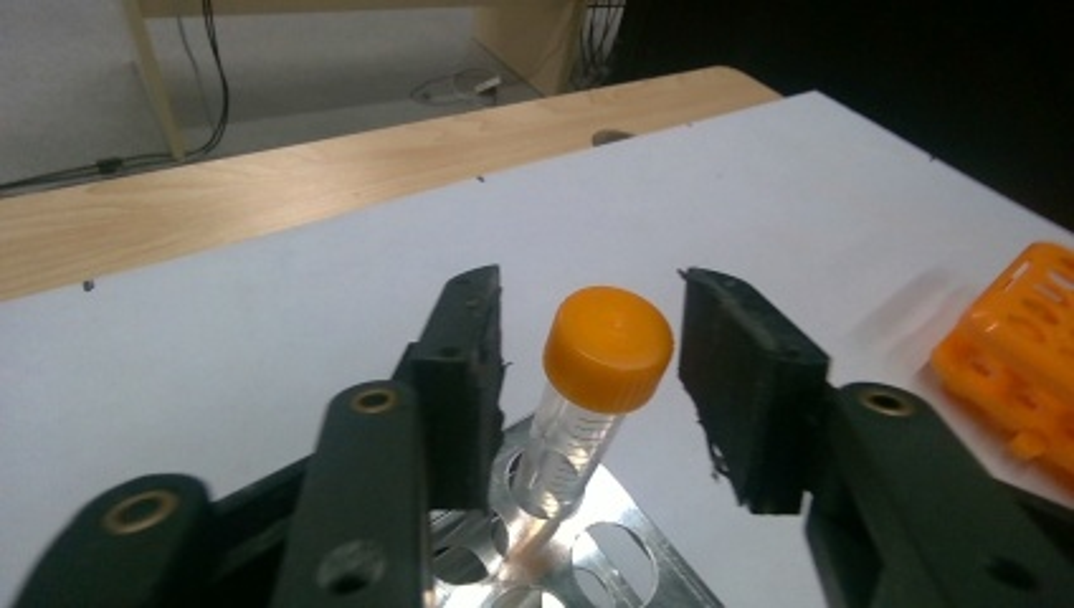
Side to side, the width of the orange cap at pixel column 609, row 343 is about 1.9 centimeters.
